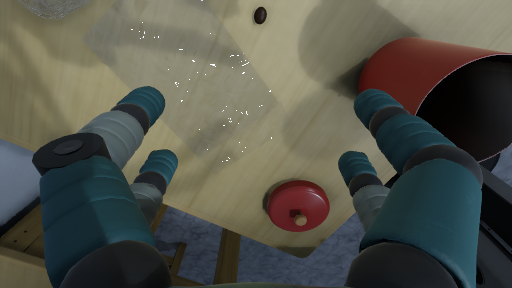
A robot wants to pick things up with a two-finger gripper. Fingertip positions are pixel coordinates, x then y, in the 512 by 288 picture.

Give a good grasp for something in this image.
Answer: [[263, 212], [334, 201]]

